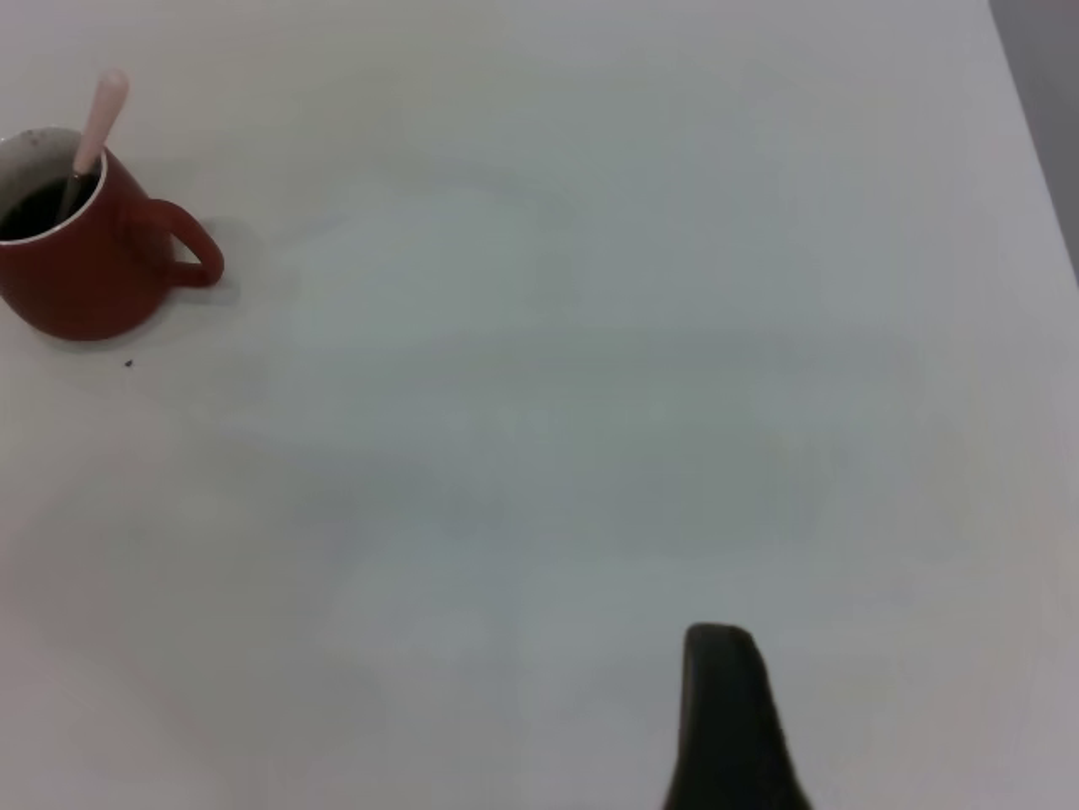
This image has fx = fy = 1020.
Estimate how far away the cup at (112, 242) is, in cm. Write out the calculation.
Actual size ≈ 10.1 cm
Edges: (112, 154), (112, 336)
Size in pixels = 336 - 154 = 182 px
Distance from the camera = focal length * actual size / size in pixels = 1020 * 10.1 / 182 = 56.6 cm
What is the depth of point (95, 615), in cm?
49.8
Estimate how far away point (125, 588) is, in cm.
50.4
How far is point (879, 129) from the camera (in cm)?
62.8
